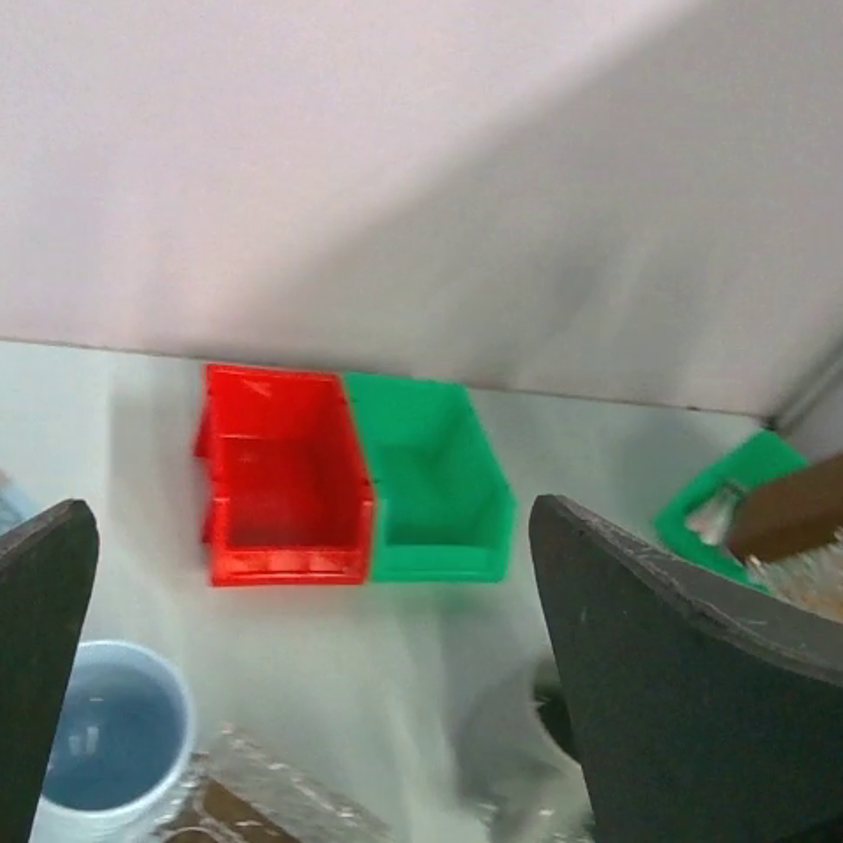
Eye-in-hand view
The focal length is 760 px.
Quick one: depth of the green box @ 446,501? I need it in inches. -> I'd estimate 27.0 inches.
How far is it from the red box @ 295,499 over to the green box @ 446,501? I need it in inches. -> About 5.5 inches, straight-line.
I'm curious how wide the red box @ 295,499 is. I need it in inches. -> 4.9 inches wide.
How far is the red box @ 295,499 from where the picture was taken? I need it in inches. -> Roughly 25.6 inches.
